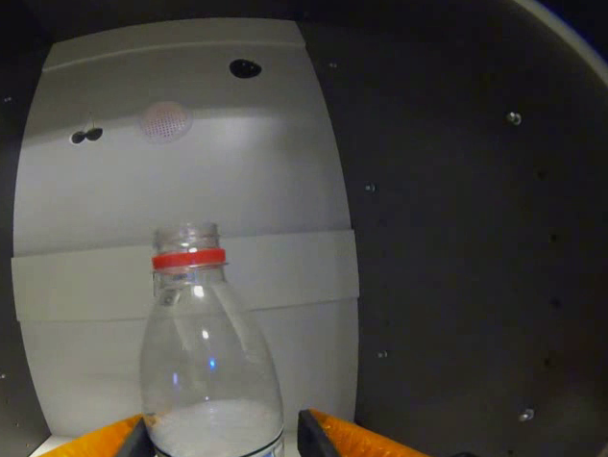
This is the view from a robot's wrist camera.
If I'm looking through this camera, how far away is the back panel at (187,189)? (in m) approximately 0.241 meters
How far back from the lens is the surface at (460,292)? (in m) approximately 0.144 meters
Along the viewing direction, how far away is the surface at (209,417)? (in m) approximately 0.090 meters
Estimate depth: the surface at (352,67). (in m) approximately 0.226 meters
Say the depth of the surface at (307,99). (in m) approximately 0.292 meters
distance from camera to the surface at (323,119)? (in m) approximately 0.290 meters
